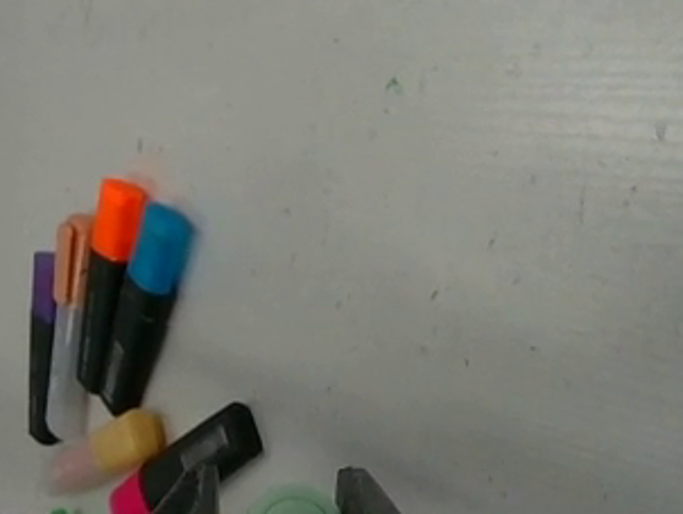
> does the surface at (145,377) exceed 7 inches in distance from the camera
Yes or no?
yes
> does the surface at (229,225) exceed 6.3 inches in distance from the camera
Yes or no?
yes
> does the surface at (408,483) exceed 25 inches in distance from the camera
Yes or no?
no
